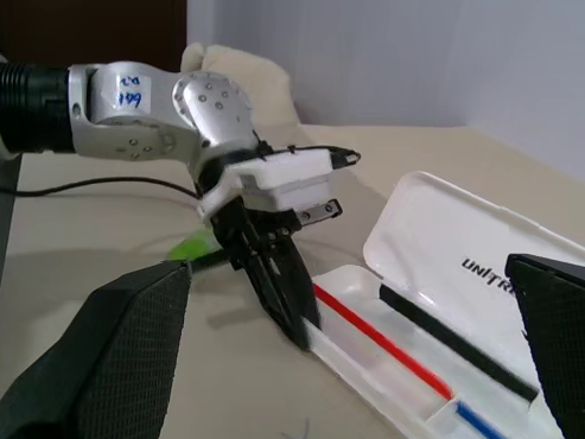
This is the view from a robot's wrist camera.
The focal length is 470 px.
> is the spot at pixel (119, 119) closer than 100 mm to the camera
no
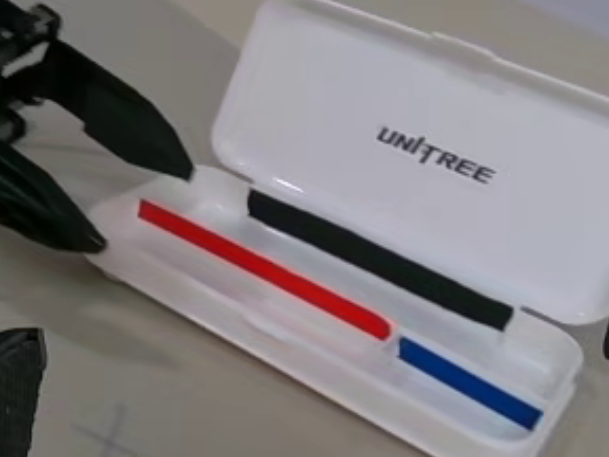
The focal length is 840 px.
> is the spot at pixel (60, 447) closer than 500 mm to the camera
yes
